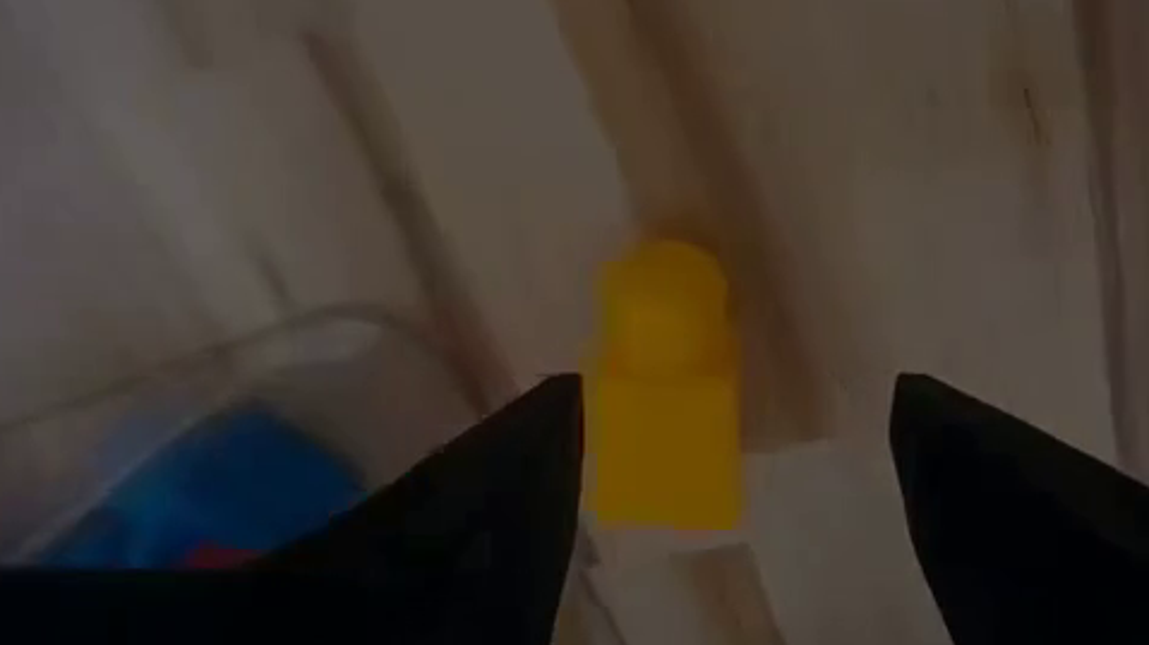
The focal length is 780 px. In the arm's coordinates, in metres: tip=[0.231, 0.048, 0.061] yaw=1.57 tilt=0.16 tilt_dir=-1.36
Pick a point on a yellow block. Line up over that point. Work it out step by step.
Yellow block: pixel (668, 392)
Spot straight below the gripper: (774, 251)
Error right in the picture ≈ -0.019 m
Error up in the picture ≈ -0.020 m
Picture right, in the arm's axes = (cos(yaw), sin(yaw)) = (cos(1.57), sin(1.57)) = (0.001, 1.000)
Picture up, in the arm's axes = (-sin(yaw), cos(yaw)) = (-1.000, 0.001)
Move = error right × picture right + error up × picture up = -0.019 × (0.001, 1.000) + (-0.020) × (-1.000, 0.001) = (0.020, -0.019) m
Goal = tip + move = (0.231, 0.048) + (0.020, -0.019) = (0.251, 0.029) m
Distance to move = √(0.020² + (-0.019)²) = 0.028 m
Lined up to begin with (within 0.02 m)? 0.028 ≥ 0.02, so no
